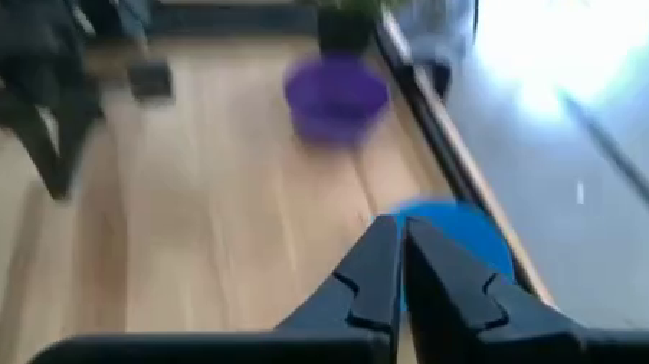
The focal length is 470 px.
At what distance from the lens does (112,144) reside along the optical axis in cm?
48.8

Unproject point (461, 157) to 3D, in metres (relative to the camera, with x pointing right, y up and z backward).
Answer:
(0.152, 0.027, -0.507)

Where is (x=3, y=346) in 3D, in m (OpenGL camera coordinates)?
(-0.229, -0.117, -0.356)

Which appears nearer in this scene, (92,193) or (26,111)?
(26,111)

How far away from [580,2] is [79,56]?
3.219m

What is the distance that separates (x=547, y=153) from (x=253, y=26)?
1.590 metres

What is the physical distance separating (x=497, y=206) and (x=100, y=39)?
0.521m

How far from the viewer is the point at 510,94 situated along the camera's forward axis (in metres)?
2.092

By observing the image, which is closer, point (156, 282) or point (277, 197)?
point (156, 282)

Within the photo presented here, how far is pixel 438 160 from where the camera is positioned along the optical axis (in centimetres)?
52.0

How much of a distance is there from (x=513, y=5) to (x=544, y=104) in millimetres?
938

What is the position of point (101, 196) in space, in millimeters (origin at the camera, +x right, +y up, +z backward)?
(-206, -13, -448)

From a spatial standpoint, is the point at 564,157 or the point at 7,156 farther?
the point at 564,157

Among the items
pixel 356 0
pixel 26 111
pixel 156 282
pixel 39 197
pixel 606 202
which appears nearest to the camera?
pixel 26 111

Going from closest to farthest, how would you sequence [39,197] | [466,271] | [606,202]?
1. [466,271]
2. [39,197]
3. [606,202]

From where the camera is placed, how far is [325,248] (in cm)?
43.5

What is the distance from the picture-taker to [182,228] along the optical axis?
17.09 inches

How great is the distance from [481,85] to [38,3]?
202.7 cm

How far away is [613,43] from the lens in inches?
98.64

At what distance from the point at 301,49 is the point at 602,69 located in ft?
7.519

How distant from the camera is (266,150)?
506mm

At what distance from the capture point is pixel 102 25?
1.936 ft

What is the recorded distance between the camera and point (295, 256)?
1.400ft
